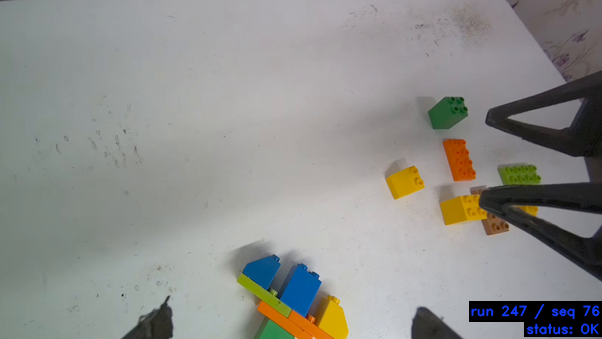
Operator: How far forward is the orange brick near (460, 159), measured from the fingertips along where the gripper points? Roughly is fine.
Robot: 29 cm.
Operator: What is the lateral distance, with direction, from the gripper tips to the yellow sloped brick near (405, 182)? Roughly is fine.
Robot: Right: 16 cm.
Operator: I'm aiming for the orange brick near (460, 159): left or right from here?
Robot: Right.
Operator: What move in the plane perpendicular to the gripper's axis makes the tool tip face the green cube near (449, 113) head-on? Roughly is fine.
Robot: Right: 24 cm / up: 1 cm.
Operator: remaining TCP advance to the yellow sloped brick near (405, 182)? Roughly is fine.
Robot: 24 cm.
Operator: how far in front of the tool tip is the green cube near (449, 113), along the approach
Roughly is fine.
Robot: 32 cm.
